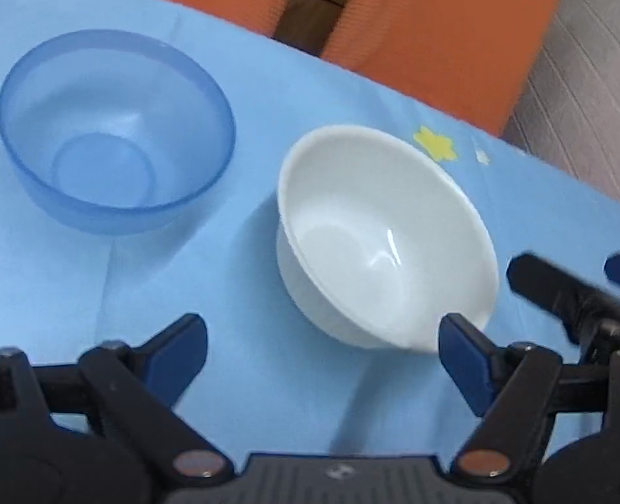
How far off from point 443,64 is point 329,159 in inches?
25.01

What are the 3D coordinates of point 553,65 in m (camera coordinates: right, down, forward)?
(0.522, -0.394, 0.894)

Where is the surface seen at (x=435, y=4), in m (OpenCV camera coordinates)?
(0.197, -0.393, 0.684)

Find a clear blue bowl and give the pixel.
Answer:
(114, 137)

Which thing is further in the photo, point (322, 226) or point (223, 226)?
point (322, 226)

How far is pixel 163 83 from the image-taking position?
0.693 ft

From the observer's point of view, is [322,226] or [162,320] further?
[322,226]

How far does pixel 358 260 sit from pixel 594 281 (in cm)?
23.5

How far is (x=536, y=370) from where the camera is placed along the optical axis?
0.09 meters

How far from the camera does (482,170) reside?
35.7 centimetres

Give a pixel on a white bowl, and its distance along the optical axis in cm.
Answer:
(385, 236), 25.9 cm

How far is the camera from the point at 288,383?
0.20 metres

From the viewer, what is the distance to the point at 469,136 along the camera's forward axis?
375 mm

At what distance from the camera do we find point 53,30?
0.756ft

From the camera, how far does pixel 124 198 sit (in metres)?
0.21

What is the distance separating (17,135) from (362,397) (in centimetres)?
18.3

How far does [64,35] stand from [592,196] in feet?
1.59

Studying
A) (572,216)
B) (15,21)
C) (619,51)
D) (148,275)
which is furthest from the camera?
(619,51)

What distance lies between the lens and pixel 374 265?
0.25 m
